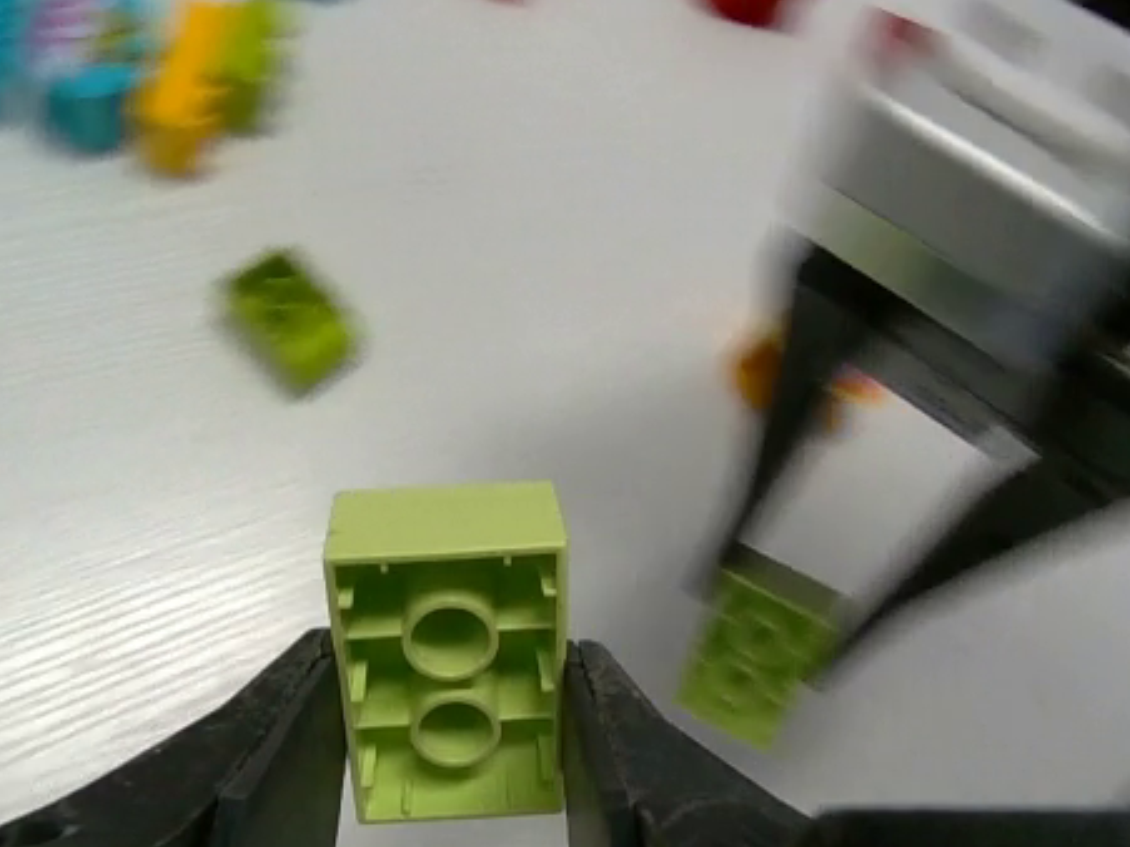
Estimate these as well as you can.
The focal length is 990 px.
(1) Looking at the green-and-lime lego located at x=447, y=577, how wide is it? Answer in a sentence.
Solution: Side to side, the width of the green-and-lime lego located at x=447, y=577 is about 3.1 cm.
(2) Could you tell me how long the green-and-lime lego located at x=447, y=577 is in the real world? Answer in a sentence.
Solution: The overall length of the green-and-lime lego located at x=447, y=577 works out to 5.1 cm.
